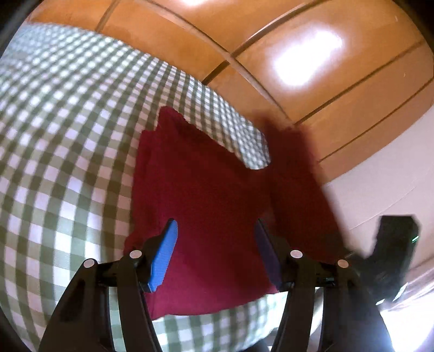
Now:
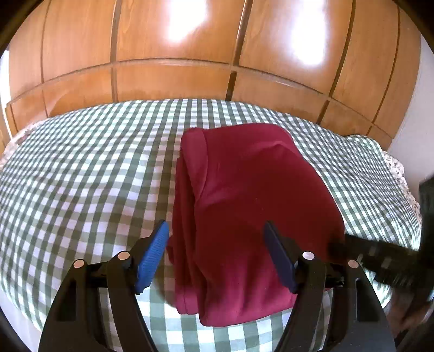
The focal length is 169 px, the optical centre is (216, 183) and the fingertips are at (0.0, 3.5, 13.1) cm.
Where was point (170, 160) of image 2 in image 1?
[132, 128]
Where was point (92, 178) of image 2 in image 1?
[39, 120]
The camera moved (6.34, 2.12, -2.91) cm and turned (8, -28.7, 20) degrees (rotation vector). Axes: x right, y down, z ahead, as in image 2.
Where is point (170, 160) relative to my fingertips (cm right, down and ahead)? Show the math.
In image 1: (132, 128)
Lens distortion: too large to triangulate
Depth ~ 28.0 cm
Right of the camera ~ -7.9 cm
Down from the camera ~ -3.9 cm
From the fingertips = (right, down, depth) - fingertips = (-7.9, -3.9, 28.0) - (0.0, 3.5, 13.1) = (-7.9, -7.4, 14.9) cm
Would closing now pinch that exact spot? no
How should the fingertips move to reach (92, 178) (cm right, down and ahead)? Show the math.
In image 1: (39, 120)
Lens distortion: too large to triangulate
Depth ~ 22.1 cm
Right of the camera ~ -20.3 cm
Down from the camera ~ -0.9 cm
From the fingertips = (right, down, depth) - fingertips = (-20.3, -0.9, 22.1) - (0.0, 3.5, 13.1) = (-20.3, -4.4, 9.0) cm
Would closing now pinch that exact spot? no
